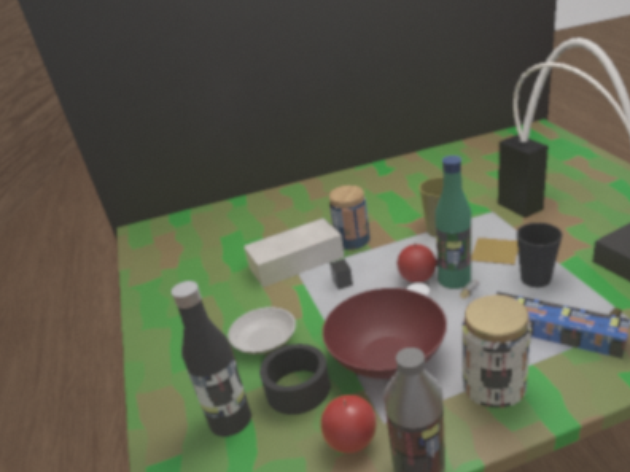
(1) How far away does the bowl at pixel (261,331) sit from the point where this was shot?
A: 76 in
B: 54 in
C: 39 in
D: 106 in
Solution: C
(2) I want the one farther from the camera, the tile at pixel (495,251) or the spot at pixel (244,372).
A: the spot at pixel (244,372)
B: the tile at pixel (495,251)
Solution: B
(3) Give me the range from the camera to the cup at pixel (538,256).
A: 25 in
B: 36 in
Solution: B
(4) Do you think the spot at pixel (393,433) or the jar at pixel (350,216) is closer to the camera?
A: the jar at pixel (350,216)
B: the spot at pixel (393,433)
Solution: B
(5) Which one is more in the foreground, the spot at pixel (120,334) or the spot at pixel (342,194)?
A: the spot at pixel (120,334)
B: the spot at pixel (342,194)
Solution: B
